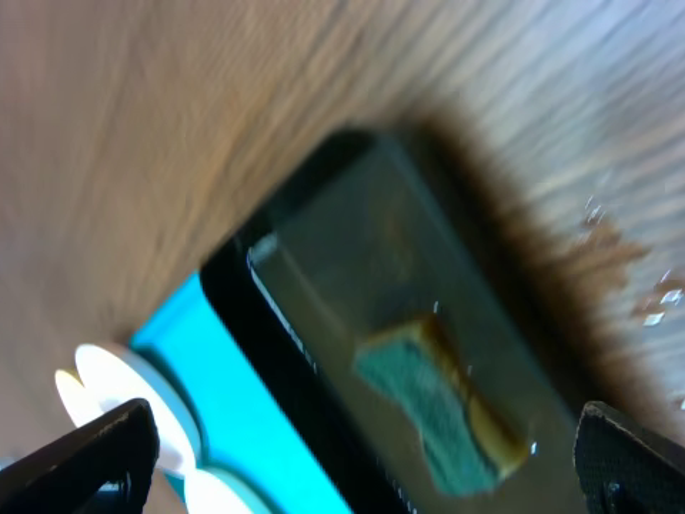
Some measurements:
* **range delta the spot at column 296, row 426 minus the spot at column 247, row 52:** 2.0 inches
* **the spot at column 570, row 46 depth:** 6.4 inches
* **the spot at column 376, row 174 z-depth:** 9.0 inches
* **the spot at column 570, row 46 to the spot at column 417, row 26 straight line:** 2.5 inches
* **the spot at column 638, row 439 → the spot at column 247, row 52 length:** 9.9 inches
* **further back: the spot at column 638, row 439 or the spot at column 417, row 26:** the spot at column 417, row 26
